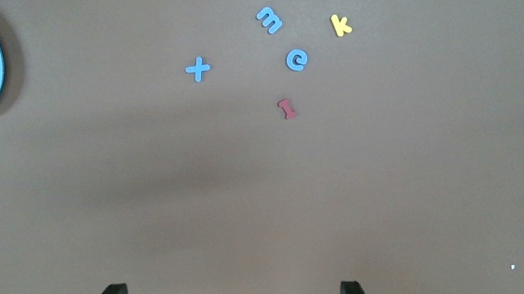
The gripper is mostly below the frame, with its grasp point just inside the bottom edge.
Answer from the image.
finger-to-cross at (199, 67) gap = 447 mm
